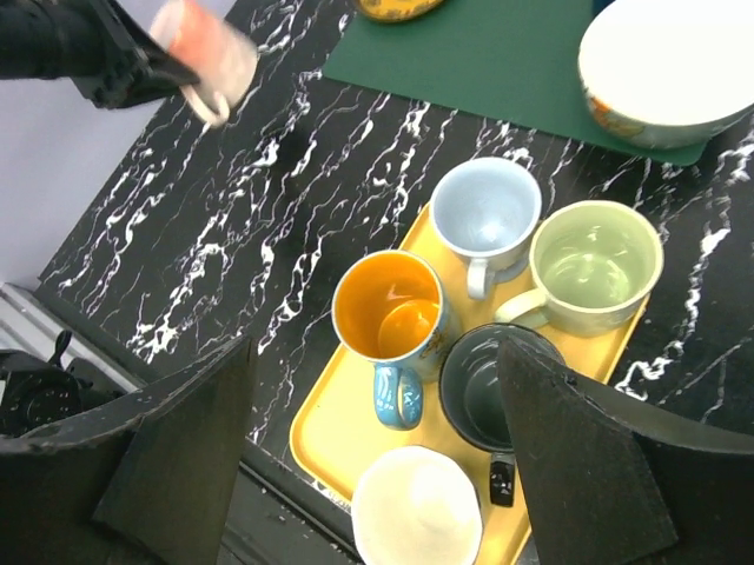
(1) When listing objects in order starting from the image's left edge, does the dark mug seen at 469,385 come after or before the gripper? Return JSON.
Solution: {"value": "after"}
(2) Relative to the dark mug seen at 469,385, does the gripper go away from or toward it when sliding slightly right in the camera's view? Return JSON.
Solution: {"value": "toward"}
